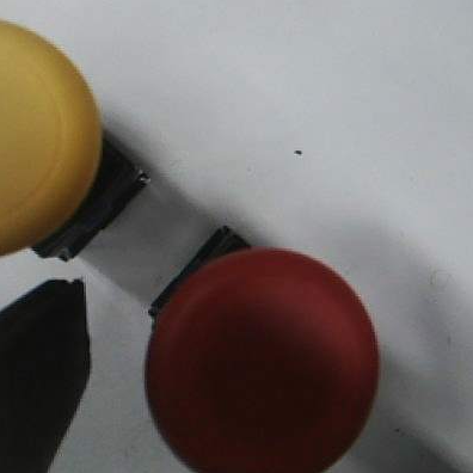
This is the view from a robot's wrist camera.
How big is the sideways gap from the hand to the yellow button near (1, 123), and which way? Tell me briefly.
About 0.044 metres left.
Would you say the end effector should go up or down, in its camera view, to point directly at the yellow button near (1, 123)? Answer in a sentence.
Move up in the image.
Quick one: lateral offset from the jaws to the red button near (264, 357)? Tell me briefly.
Looks like 0.003 metres left.
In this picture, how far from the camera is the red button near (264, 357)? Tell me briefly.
Approximately 0.095 metres.
